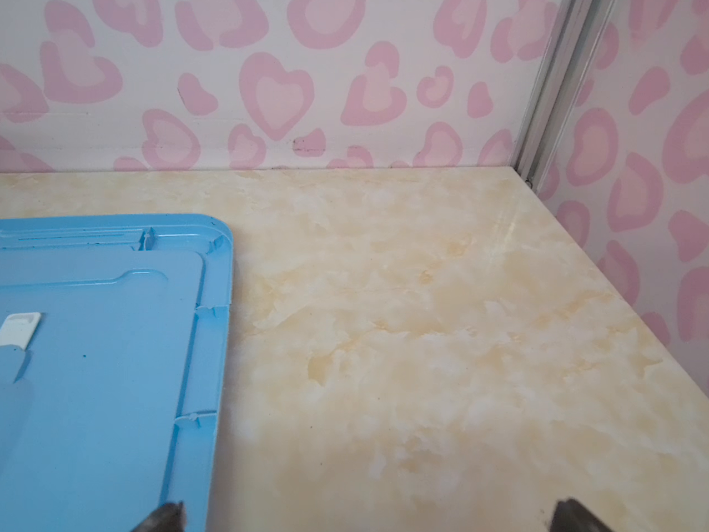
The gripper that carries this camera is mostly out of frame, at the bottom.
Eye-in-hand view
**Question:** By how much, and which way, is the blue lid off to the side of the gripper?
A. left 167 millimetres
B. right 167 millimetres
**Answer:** A

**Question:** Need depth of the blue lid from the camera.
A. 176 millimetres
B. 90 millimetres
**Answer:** A

